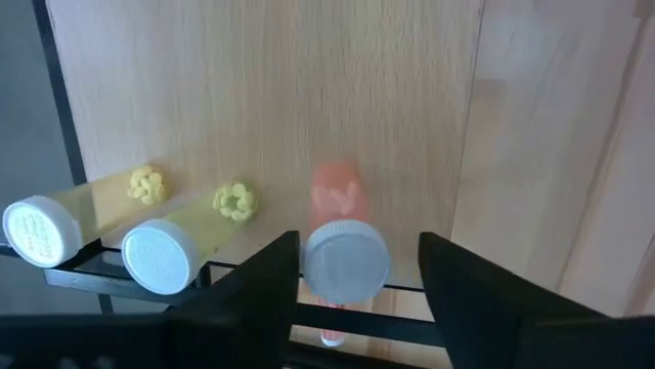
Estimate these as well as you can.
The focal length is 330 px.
> Would nudging the pink bottle seen at column 346, row 260 leftward in the camera's view give it more room from the small bottle seen at column 174, row 242?
no
> If the gripper drifted off the small bottle seen at column 174, row 242 and ended up over the pink bottle seen at column 346, row 260, which way did it drift, right or left?
right
